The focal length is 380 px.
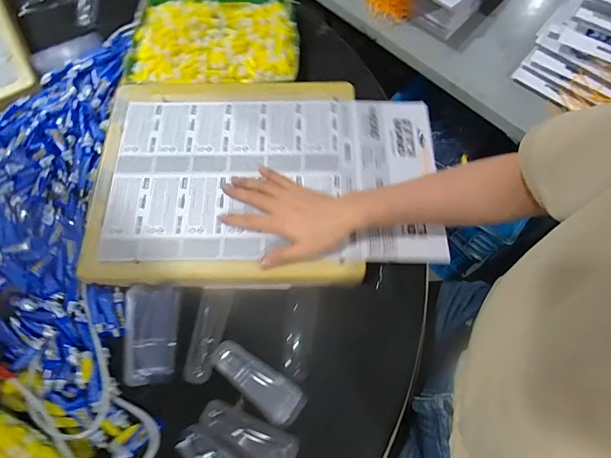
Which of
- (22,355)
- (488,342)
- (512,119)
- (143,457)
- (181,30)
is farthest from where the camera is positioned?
(181,30)

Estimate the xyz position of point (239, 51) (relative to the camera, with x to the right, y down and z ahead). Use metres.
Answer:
(-0.107, -0.286, 0.615)

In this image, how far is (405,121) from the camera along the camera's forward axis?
539mm

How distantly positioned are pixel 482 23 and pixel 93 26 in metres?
0.678

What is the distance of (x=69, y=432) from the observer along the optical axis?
15.89 inches

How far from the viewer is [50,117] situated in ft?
1.798

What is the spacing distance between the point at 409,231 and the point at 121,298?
36.3 centimetres

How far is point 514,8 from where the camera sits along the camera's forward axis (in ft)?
2.176

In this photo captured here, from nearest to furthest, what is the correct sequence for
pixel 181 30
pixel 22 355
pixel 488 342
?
1. pixel 488 342
2. pixel 22 355
3. pixel 181 30

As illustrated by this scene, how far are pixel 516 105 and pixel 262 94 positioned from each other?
38.2 centimetres

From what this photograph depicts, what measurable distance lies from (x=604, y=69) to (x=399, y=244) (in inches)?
14.91

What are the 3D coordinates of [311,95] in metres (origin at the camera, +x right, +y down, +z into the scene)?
(0.009, -0.193, 0.549)

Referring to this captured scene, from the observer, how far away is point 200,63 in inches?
23.50

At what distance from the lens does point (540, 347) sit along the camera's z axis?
0.249 meters

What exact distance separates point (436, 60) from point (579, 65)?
0.644ft

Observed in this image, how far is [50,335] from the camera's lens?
432 millimetres

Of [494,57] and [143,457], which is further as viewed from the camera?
[494,57]

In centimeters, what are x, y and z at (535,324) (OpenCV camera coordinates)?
(16.0, 6.6, 26.5)

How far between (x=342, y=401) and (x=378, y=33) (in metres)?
0.571

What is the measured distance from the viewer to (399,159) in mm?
514

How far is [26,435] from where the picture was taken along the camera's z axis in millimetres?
397

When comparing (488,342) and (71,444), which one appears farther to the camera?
(71,444)
